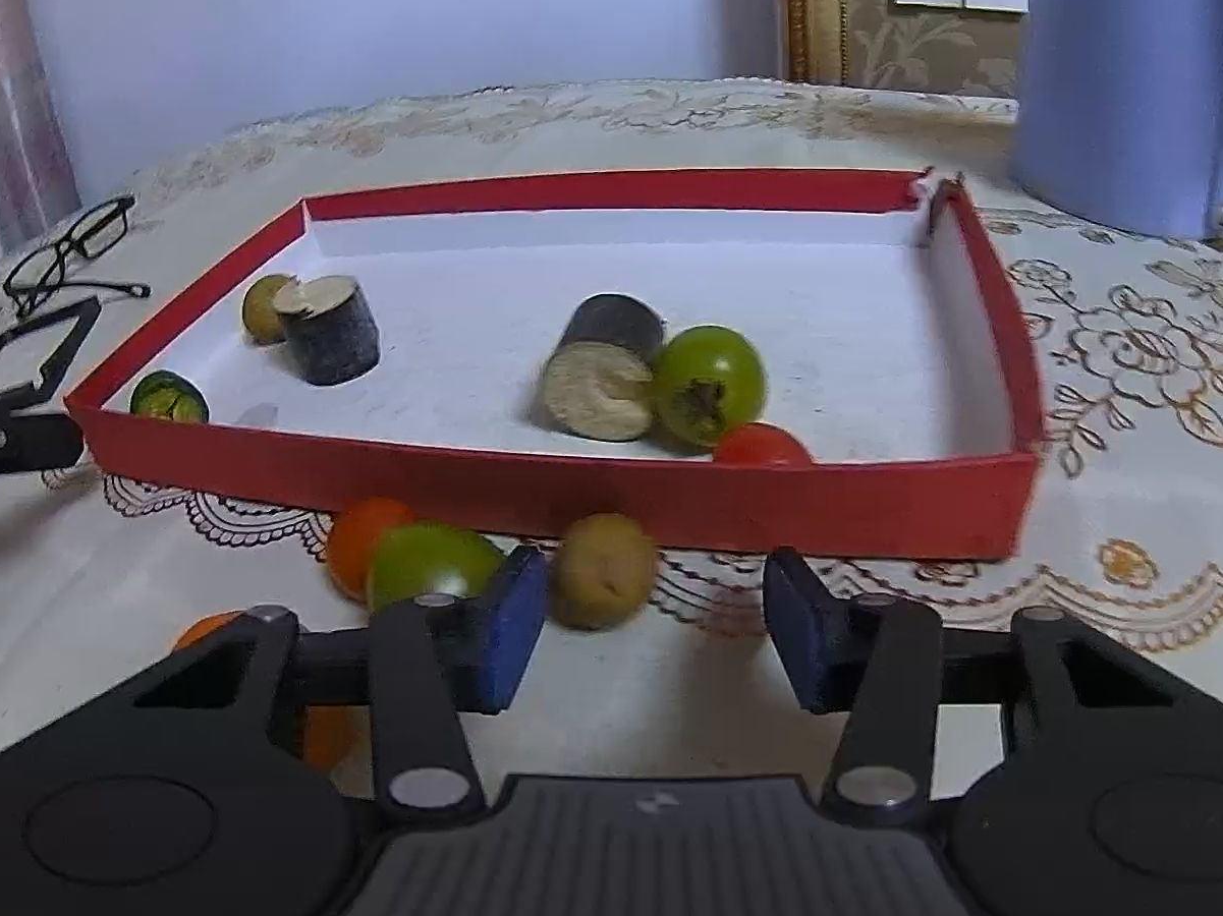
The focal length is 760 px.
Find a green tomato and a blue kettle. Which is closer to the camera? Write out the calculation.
Green tomato: pixel (705, 371), depth: about 20.3 cm
Blue kettle: pixel (1147, 110), depth: about 30.1 cm
Comparison: 20.3 < 30.1
Answer: green tomato
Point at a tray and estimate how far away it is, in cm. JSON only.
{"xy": [869, 289], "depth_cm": 28.6}
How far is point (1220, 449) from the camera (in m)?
0.194
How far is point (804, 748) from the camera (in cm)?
13.9
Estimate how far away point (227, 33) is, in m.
0.898
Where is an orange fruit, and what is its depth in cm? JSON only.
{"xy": [354, 537], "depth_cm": 17.1}
